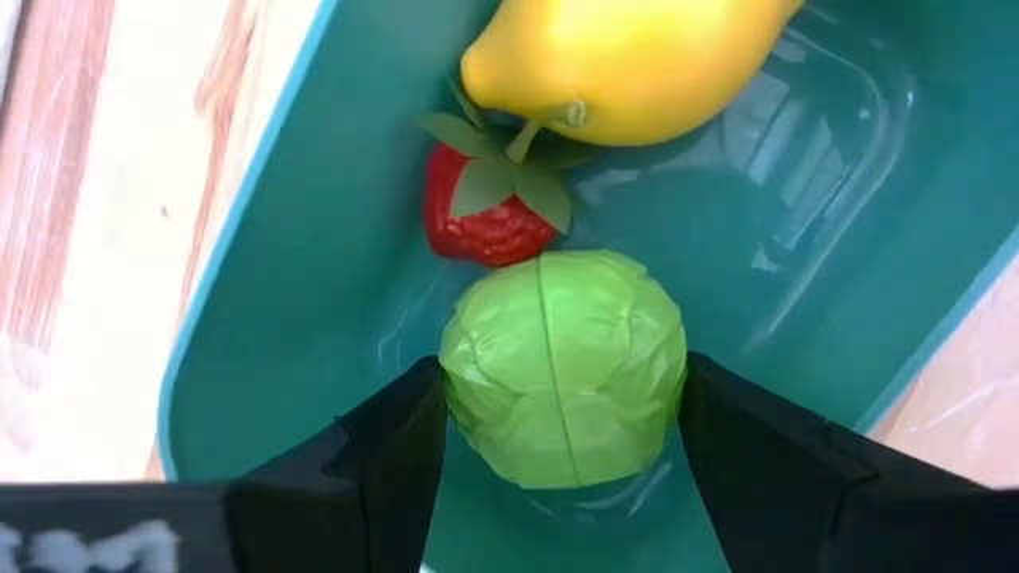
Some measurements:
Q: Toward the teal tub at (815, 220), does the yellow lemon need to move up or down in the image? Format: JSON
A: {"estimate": "down"}
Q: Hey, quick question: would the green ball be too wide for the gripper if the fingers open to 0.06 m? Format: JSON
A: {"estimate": false}
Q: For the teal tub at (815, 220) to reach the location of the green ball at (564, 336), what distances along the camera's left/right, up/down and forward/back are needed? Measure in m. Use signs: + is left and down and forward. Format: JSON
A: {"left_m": 0.059, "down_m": 0.023, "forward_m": -0.028}
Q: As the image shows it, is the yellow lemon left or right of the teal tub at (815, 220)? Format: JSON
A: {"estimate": "left"}
